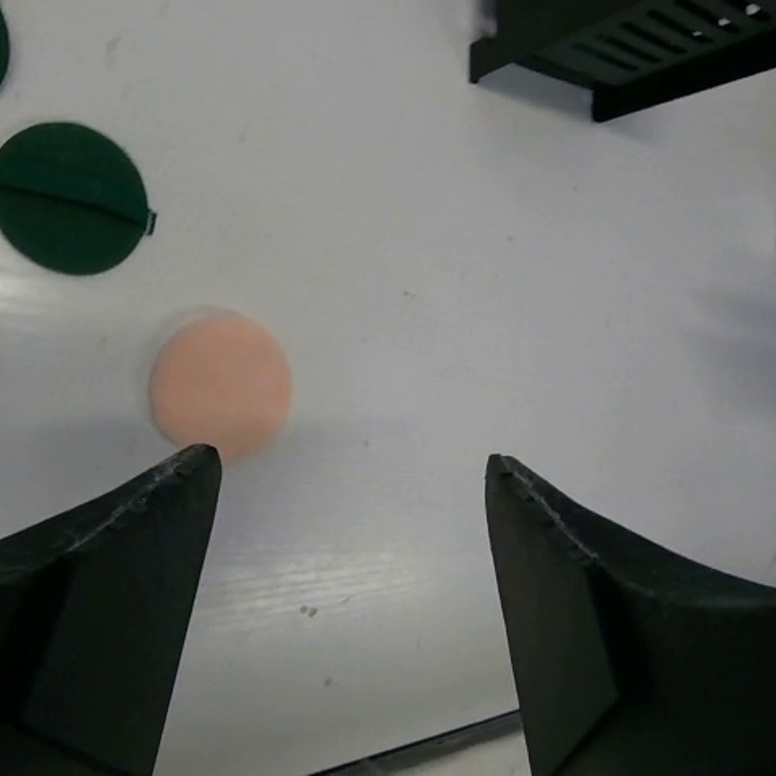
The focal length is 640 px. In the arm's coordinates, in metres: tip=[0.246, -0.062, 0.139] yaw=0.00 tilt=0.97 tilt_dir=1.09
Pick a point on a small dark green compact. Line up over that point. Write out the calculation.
Small dark green compact: pixel (67, 189)
Where the gripper would land: (181, 418)
Gap right in the image: about -0.042 m
Gap up in the image: about 0.084 m
Image right, in the arm's axes = (cos(yaw), sin(yaw)) = (cos(0.00), sin(0.00)) = (1.000, 0.000)
Image up, in the arm's axes = (-sin(yaw), cos(yaw)) = (0.000, 1.000)
Move = gap right * image right + gap up * image up = -0.042 * (1.000, 0.000) + 0.084 * (0.000, 1.000) = (-0.042, 0.084) m
Target = tip + move = (0.246, -0.062) + (-0.042, 0.084) = (0.204, 0.022) m
Distance to move = sqrt((-0.042)^2 + 0.084^2) = 0.094 m
Lined up before moving (within 0.02 m)? 0.094 >= 0.02, so no
